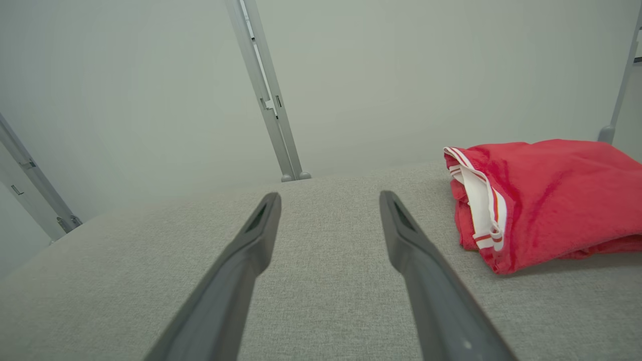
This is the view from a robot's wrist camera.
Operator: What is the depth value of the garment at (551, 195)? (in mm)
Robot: 230 millimetres
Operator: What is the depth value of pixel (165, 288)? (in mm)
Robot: 305 millimetres
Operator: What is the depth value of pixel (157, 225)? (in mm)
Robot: 459 millimetres
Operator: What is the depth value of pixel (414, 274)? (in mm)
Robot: 76 millimetres
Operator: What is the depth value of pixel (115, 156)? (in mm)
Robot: 925 millimetres
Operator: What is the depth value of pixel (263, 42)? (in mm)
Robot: 696 millimetres
